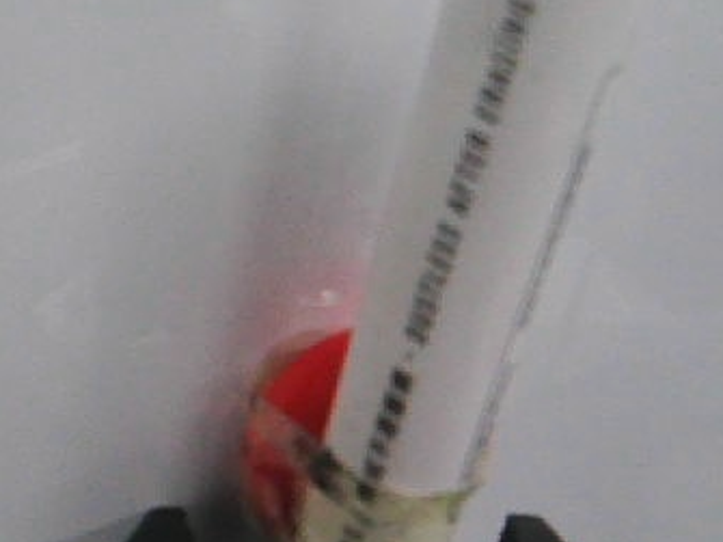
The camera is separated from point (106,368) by 4.4 inches.
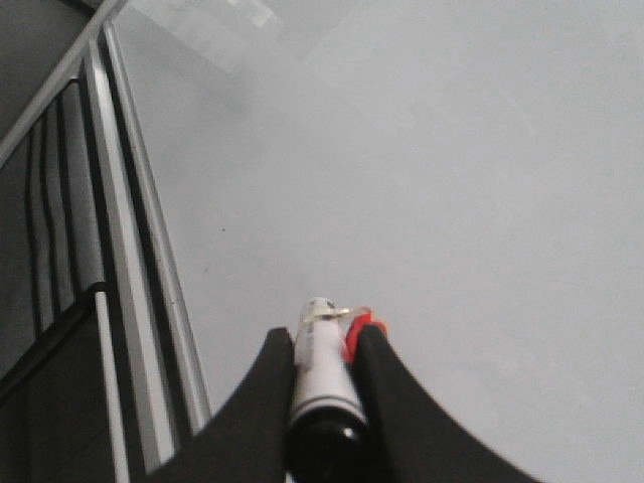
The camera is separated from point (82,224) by 21.6 inches.
